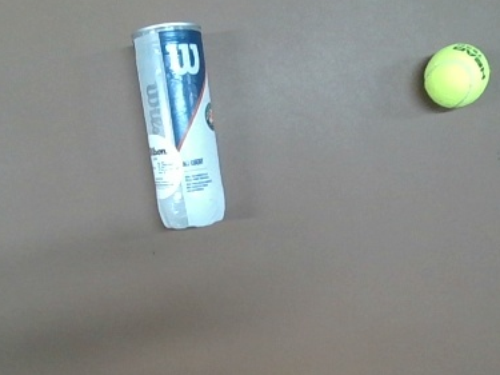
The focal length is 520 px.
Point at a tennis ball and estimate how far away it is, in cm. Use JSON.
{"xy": [458, 68], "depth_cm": 54.1}
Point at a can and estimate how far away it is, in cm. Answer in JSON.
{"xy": [170, 51], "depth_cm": 51.2}
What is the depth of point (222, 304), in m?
0.649
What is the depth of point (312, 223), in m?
0.626
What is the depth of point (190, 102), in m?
0.528
